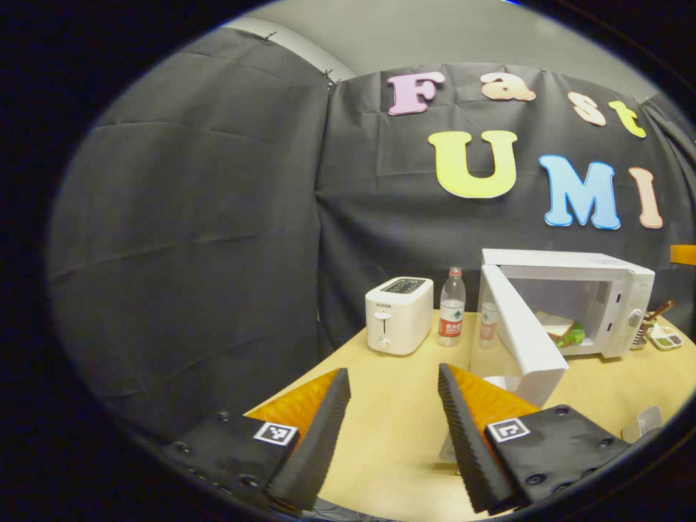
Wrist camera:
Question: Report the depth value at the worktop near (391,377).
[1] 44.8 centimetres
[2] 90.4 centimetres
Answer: 1

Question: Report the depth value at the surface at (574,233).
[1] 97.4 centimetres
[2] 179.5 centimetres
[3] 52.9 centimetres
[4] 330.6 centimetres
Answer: 3

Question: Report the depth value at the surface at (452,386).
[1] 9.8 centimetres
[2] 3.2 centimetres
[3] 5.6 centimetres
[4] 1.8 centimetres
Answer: 1

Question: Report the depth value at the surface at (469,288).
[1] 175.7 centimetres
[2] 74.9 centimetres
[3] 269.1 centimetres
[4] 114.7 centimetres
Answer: 2

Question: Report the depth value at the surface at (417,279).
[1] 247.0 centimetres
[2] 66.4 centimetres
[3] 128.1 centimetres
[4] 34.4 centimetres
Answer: 2

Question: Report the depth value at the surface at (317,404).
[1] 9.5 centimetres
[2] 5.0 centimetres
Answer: 1

